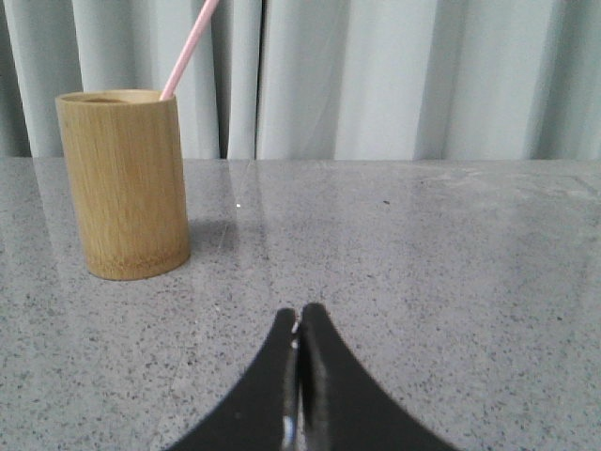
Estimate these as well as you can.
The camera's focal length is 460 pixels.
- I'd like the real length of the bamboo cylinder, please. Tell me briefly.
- 14.8 centimeters.
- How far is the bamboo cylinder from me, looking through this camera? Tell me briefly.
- Roughly 31.3 centimeters from the viewpoint.
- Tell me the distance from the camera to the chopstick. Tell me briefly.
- About 33.2 centimeters from the camera.
